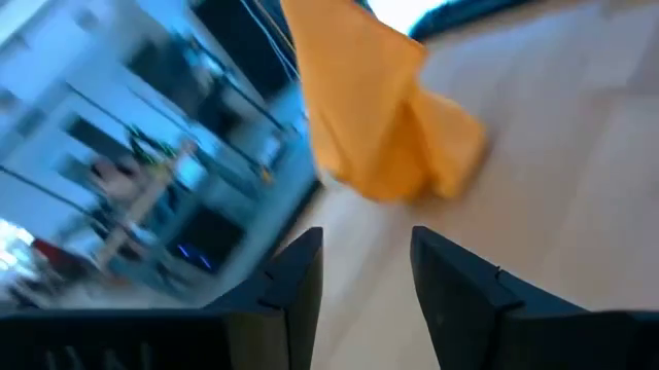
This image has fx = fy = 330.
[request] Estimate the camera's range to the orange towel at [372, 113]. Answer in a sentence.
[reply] The scene depth at the orange towel at [372, 113] is 0.317 m.
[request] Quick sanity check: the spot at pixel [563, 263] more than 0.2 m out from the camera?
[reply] Yes
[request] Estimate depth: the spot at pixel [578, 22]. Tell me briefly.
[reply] The depth of the spot at pixel [578, 22] is 0.389 m.
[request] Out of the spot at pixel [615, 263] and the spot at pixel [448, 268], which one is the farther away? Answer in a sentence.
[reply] As for the spot at pixel [615, 263] and the spot at pixel [448, 268], the farther away is the spot at pixel [615, 263].
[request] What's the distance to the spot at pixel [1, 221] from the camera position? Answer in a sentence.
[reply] Seen from the camera, the spot at pixel [1, 221] lies at a depth of 2.801 m.
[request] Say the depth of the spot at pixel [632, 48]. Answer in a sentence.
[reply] The photo places the spot at pixel [632, 48] at a depth of 0.315 m.
